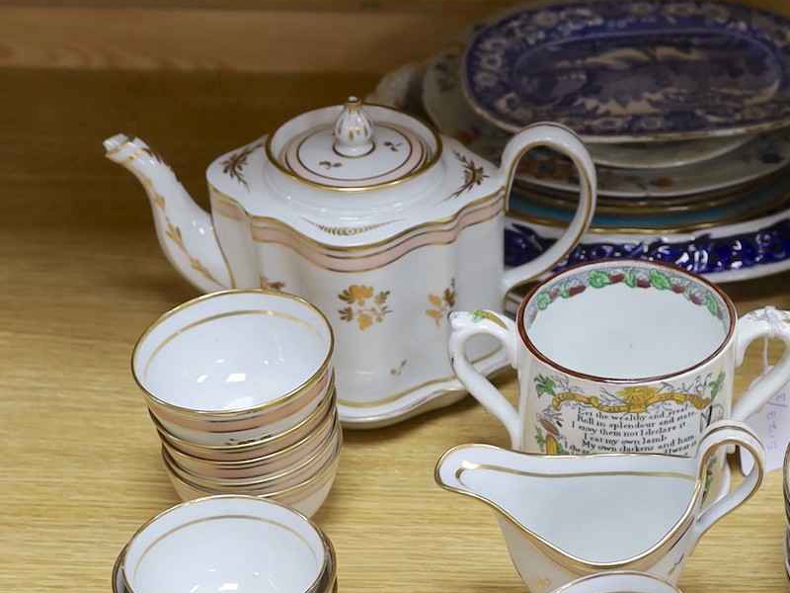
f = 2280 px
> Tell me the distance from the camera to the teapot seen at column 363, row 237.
110.0 centimetres
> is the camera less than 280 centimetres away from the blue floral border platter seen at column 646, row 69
yes
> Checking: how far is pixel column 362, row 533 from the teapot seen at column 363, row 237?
14.5 centimetres
